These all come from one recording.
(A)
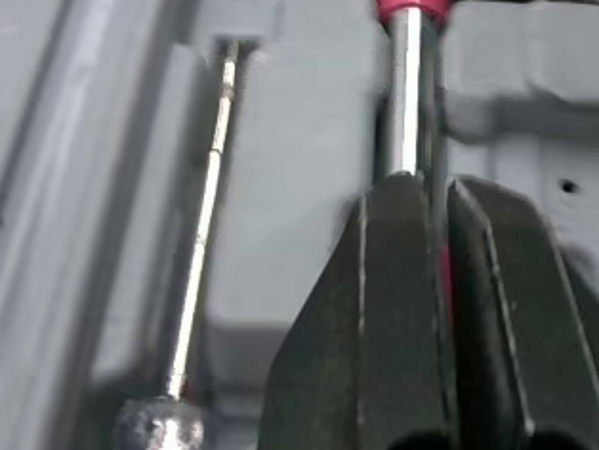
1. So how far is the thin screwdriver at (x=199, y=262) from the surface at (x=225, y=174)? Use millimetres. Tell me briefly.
~15 mm
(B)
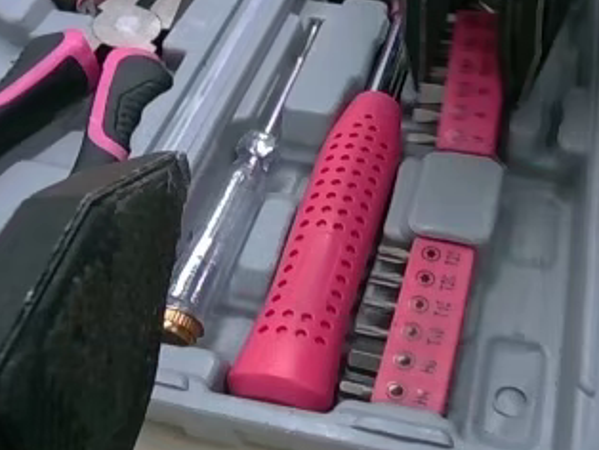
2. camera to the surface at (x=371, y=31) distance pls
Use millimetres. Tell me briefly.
About 245 mm from the camera.
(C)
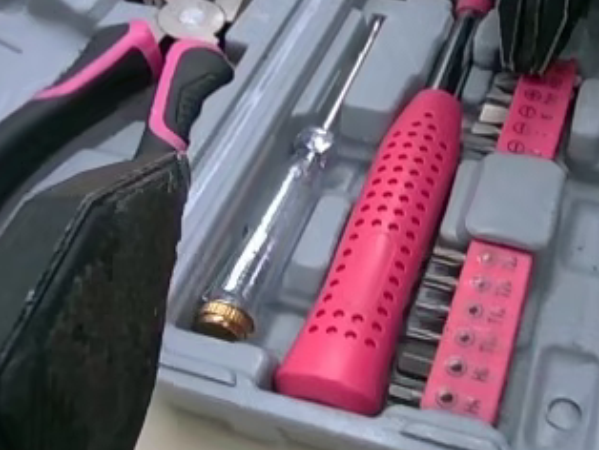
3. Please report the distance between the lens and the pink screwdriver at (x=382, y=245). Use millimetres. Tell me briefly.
Looks like 180 mm.
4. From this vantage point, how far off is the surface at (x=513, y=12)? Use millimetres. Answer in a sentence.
It's about 208 mm away.
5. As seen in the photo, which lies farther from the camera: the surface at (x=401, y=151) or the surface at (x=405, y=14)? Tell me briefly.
Looks like the surface at (x=405, y=14).
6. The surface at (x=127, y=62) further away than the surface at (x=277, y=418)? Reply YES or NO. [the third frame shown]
YES
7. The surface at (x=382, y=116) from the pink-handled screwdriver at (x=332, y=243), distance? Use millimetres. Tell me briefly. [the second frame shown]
48 mm
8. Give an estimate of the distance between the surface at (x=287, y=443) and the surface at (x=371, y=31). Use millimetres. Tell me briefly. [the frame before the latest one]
Close to 142 mm.
